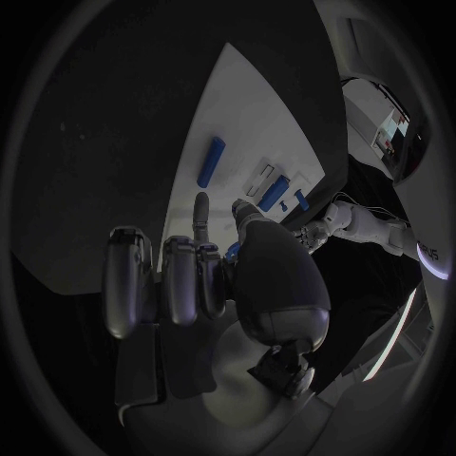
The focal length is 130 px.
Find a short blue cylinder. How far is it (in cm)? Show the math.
Position in the image: (218, 146)
Endpoints: (201, 187), (220, 139)
Apparent size = √((220 − 201)² + (187 − 139)²) = 52 px
True size ≈ 5.1 cm
Depth = focal length × true size / apparent size = 130 × 5.1 / 52 = 12.8 cm
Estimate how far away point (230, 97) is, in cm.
9.8
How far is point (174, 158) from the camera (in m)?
0.127
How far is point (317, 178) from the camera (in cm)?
30.2
